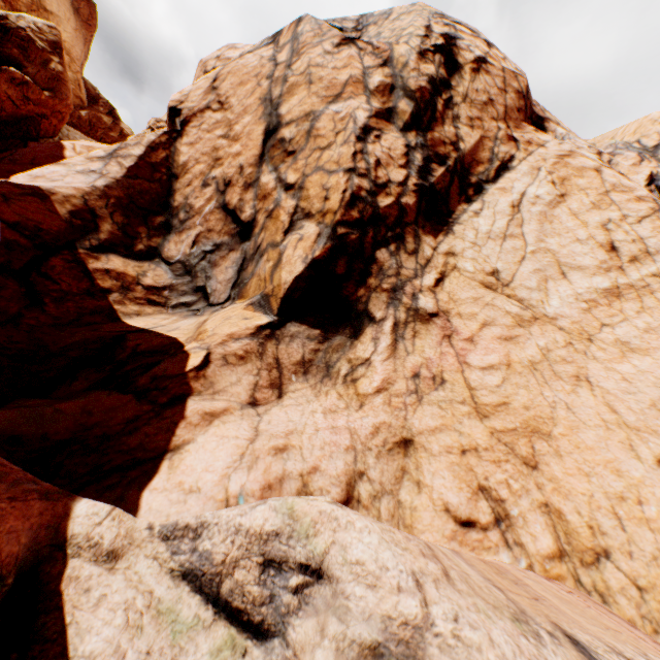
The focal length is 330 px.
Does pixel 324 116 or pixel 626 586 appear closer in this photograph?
pixel 626 586

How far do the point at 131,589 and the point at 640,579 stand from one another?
961 cm

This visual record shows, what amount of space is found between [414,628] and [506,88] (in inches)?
772

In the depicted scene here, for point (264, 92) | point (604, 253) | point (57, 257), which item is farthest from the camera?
point (264, 92)

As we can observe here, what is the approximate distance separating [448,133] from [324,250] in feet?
25.8

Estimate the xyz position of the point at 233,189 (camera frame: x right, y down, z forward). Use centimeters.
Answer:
(-416, -607, 1423)

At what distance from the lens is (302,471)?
7.47 metres

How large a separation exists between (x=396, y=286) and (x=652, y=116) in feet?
61.2

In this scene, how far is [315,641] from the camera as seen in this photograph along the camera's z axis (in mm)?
3971

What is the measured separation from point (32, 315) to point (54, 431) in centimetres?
549

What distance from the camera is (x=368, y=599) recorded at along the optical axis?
4000 millimetres

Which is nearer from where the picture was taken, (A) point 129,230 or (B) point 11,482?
(B) point 11,482

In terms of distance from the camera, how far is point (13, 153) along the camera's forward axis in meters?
16.6

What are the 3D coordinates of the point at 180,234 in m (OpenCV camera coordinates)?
(-6.78, -4.34, 15.02)

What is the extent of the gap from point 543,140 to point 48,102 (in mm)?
42126

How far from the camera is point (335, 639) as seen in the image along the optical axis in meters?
3.87

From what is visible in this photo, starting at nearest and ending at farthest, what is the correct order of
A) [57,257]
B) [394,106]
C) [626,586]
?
[626,586]
[57,257]
[394,106]

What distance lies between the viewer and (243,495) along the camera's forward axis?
22.0 ft

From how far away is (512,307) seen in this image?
37.3 feet

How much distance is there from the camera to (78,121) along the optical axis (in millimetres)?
47000

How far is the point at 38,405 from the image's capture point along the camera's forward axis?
7.24 meters

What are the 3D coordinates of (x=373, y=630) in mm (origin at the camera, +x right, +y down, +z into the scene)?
(500, 3428, 3764)

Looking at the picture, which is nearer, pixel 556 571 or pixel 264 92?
pixel 556 571
